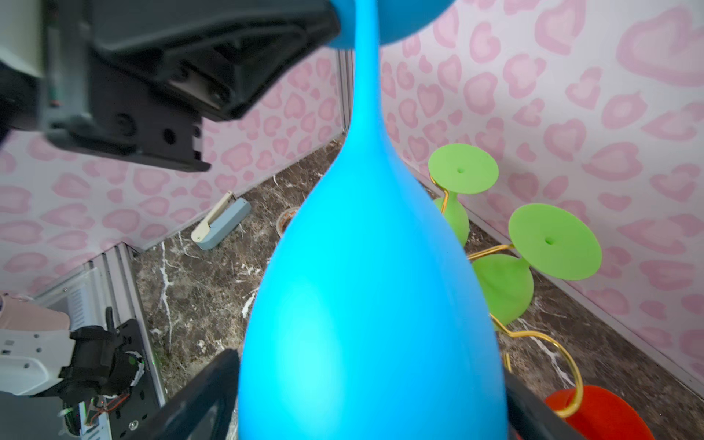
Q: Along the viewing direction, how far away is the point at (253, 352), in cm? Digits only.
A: 6.0
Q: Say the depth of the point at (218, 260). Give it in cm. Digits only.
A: 58.9
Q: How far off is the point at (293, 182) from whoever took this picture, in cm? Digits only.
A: 71.1
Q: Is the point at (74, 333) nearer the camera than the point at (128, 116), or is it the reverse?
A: point at (128, 116)
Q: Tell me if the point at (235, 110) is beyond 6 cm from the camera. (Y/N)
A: Y
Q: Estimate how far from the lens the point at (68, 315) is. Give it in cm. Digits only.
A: 53.5
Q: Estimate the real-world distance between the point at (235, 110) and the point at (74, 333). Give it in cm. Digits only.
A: 46.8
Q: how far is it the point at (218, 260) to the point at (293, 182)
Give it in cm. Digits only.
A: 27.4
